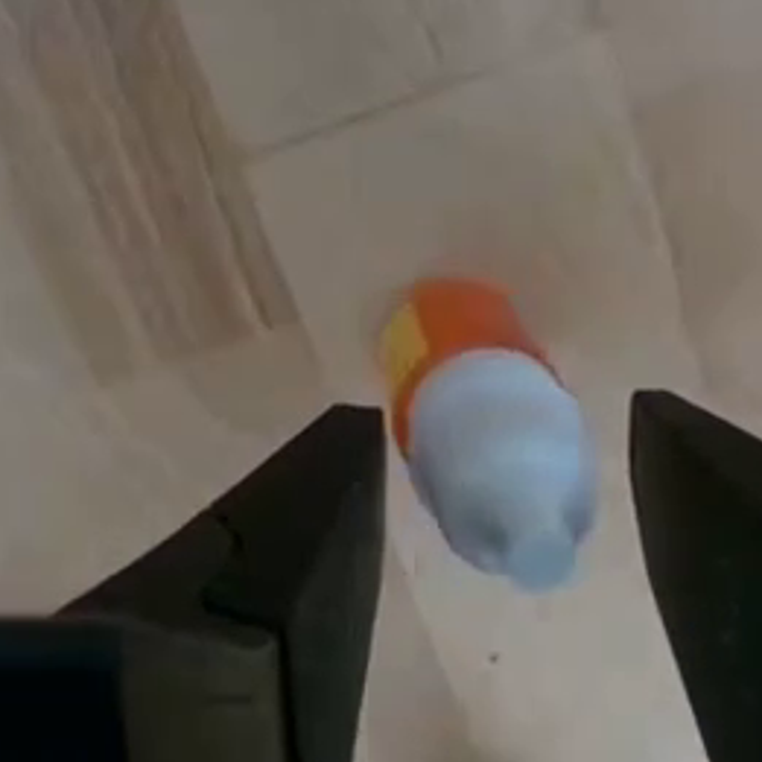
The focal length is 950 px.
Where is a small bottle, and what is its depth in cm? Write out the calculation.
Position in the image: (483, 407)
Edge pixels: (412, 472), (569, 394)
Size in pixels = sqrt((569 - 412)^2 + (472 - 394)^2) = 175 px
Physical size ≈ 1.8 cm
Distance = focal length * physical size / size in pixels = 950 * 1.8 / 175 = 9.8 cm
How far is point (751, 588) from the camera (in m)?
0.075
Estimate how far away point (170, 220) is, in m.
0.110
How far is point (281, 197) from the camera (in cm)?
11.1
